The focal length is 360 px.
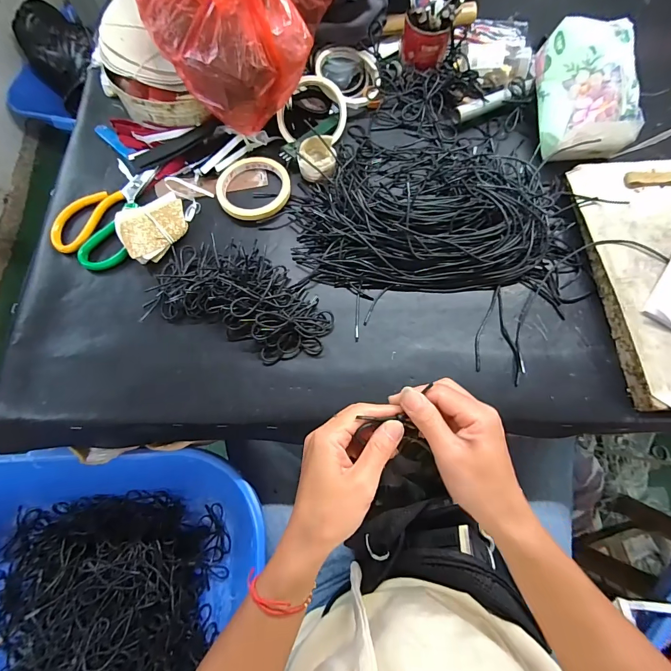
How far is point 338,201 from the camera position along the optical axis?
425mm

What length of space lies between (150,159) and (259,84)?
0.178 meters

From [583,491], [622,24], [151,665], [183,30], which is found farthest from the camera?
[583,491]

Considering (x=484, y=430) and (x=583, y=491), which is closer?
(x=484, y=430)

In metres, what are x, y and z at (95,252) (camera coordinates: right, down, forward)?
(-0.300, -0.104, 0.433)

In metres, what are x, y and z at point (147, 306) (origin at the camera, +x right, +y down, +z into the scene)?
(-0.219, -0.035, 0.407)

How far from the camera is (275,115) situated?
45.9cm

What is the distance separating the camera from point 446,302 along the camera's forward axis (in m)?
0.422

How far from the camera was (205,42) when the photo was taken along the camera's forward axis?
36.7 cm

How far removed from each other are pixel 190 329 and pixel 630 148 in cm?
64.9

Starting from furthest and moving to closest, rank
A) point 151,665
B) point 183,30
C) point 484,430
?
point 151,665, point 183,30, point 484,430

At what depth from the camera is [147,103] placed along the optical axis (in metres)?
0.436

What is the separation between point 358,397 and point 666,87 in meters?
0.642

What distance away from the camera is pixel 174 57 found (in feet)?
1.248

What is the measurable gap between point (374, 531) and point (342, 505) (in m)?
0.230

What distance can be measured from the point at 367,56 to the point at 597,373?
508 mm

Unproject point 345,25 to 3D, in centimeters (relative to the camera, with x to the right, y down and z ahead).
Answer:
(1.2, -40.9, 45.6)

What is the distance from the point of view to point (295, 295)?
413 mm

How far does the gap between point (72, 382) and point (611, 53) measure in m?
0.710

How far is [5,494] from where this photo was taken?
55.4 centimetres

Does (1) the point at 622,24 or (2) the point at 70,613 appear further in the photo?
(2) the point at 70,613

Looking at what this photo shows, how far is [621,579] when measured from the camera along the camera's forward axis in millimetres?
810

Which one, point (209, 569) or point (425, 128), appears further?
point (209, 569)
